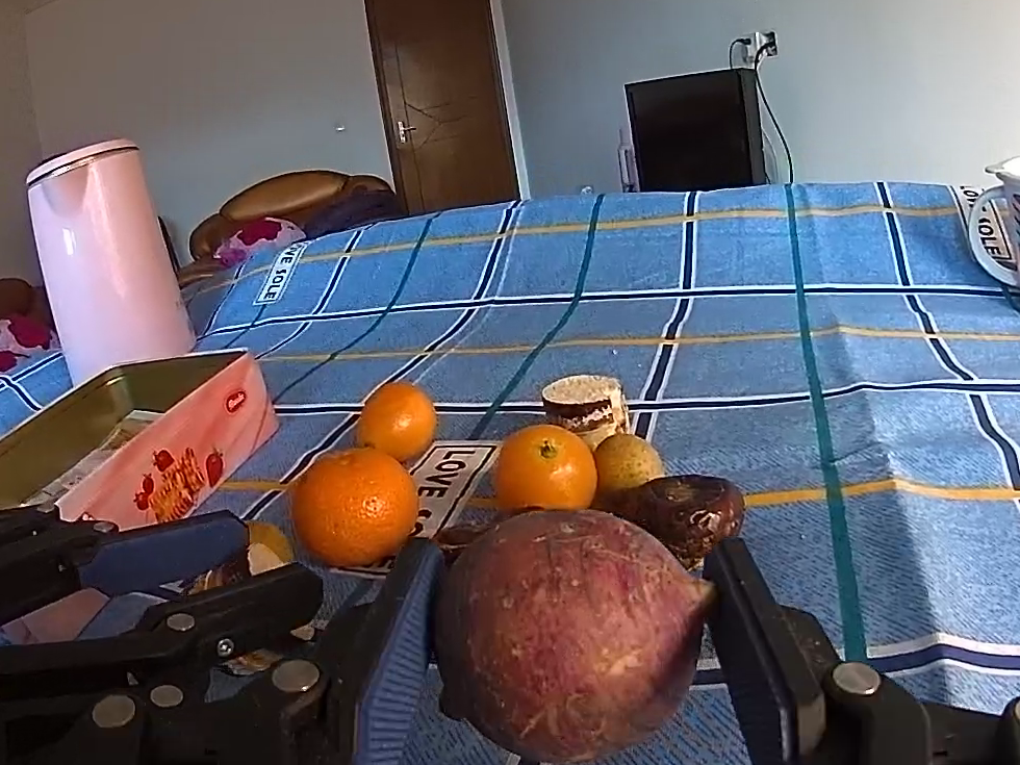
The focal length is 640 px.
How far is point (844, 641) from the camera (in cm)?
14.7
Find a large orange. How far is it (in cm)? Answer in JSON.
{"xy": [356, 499], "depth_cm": 20.8}
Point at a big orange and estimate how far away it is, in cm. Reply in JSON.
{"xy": [397, 418], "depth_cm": 27.4}
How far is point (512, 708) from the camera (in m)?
0.089
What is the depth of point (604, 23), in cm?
252.6
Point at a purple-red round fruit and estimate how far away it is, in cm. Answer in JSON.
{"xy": [564, 621], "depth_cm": 9.2}
